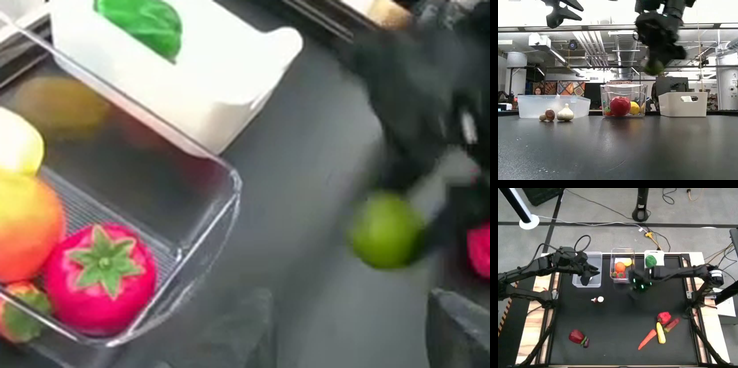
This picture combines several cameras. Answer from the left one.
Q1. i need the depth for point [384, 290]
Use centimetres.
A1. approx. 49.6 cm

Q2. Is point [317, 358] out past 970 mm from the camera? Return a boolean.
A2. false

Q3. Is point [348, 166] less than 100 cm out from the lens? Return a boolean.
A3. true

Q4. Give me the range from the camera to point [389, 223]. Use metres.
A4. approx. 0.331 m

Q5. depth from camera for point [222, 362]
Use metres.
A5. approx. 0.075 m

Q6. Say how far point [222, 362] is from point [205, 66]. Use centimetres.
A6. approx. 49.6 cm

